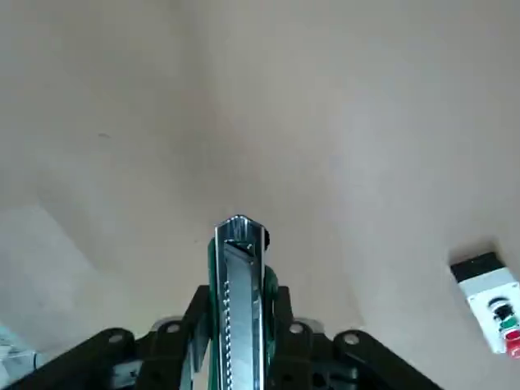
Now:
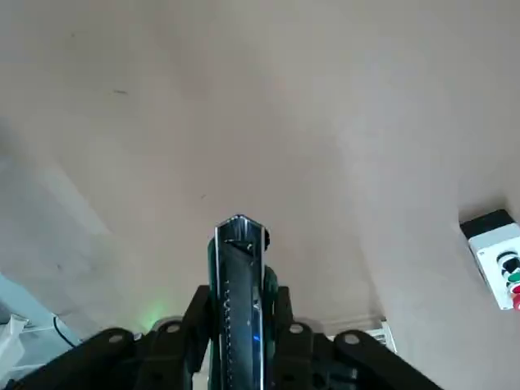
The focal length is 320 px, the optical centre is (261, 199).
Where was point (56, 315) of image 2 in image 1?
[36, 352]
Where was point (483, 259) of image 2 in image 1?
[474, 304]
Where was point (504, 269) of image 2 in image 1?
[496, 315]
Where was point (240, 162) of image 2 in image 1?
[225, 203]
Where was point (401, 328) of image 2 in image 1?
hidden
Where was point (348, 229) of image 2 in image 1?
[337, 270]
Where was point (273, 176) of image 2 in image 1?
[259, 218]
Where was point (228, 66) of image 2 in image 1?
[212, 110]
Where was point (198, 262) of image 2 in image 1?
[183, 300]
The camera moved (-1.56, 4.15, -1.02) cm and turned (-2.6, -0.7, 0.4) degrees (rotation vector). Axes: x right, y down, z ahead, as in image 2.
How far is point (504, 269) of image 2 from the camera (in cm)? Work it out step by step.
Match in image 1: (496, 315)
Lens distortion: small
With the camera's turn undone = (496, 315) rotated by (2.6, 0.7, -0.4) degrees = (499, 298)
Parallax in y = 298 − 269 = 29 px
Pixels from centre = 298 − 199 = 99 px
Depth = (focal length × move down − pixels from centre × move ahead) / parallax = (320 × 4.15 − 99 × (-1.02)) / 29 = (1328 − (-100.98)) / 29 = 1428.98 / 29 = 49.3 cm
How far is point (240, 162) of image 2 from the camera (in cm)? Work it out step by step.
Match in image 1: (225, 203)
Lens distortion: small
With the camera's turn undone = (225, 203) rotated by (2.6, 0.7, -0.4) degrees = (229, 189)
Parallax in y = 189 − 162 = 27 px
Pixels from centre = 189 − 199 = -10 px
Depth = (focal length × move down − pixels from centre × move ahead) / parallax = (320 × 4.15 − (-10) × (-1.02)) / 27 = (1328 − 10.2) / 27 = 1317.8 / 27 = 48.8 cm
